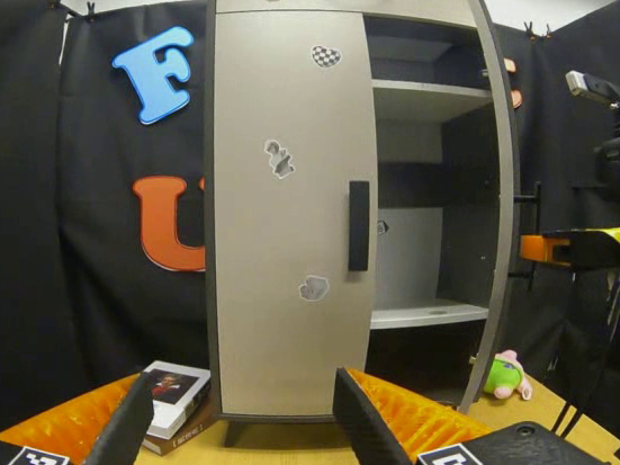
[request] quick check: the small plush toy at column 505, row 373 or the shelves at column 428, row 313 closer to cam?
[reply] The shelves.
[request] camera to pixel column 21, row 18 distance pls
[reply] 23.1 in.
[request] which one closer to camera, pixel column 208, row 385 or pixel column 117, row 101?
[reply] Pixel column 208, row 385.
[request] Distance of pixel column 289, row 351 from the lens?
[reply] 22.0 in.
